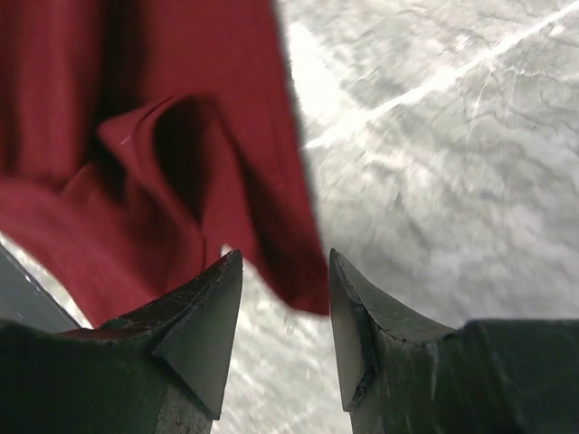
1. Of the two, the spot at [276, 206] and the spot at [45, 276], which is closest to the camera?
A: the spot at [45, 276] B: the spot at [276, 206]
B
2. Find the depth of the spot at [523, 314].
A: 14.6 centimetres B: 9.8 centimetres C: 6.5 centimetres D: 21.8 centimetres
A
3. How far is the spot at [523, 314] away from the spot at [276, 206]?
A: 17.4 centimetres B: 11.5 centimetres
B
4. How far is the spot at [79, 221] from where the picture was taken?
A: 16.4 centimetres B: 33.4 centimetres C: 8.1 centimetres D: 68.0 centimetres
A
5. If I'm looking through this camera, how far away is the spot at [223, 57]?
A: 8.8 centimetres B: 15.3 centimetres C: 5.1 centimetres
B
6. I want to know how far the spot at [198, 23] is from the camera.
A: 10.5 centimetres B: 15.2 centimetres C: 22.1 centimetres
B
7. Work out how far the spot at [239, 20] is from the camera's viewpoint.
A: 14.4 centimetres B: 3.7 centimetres C: 7.3 centimetres
A
8. Tell me how far it is between the spot at [198, 23] and the spot at [79, 221].
A: 10.5 centimetres B: 2.4 centimetres C: 3.9 centimetres D: 6.4 centimetres
A
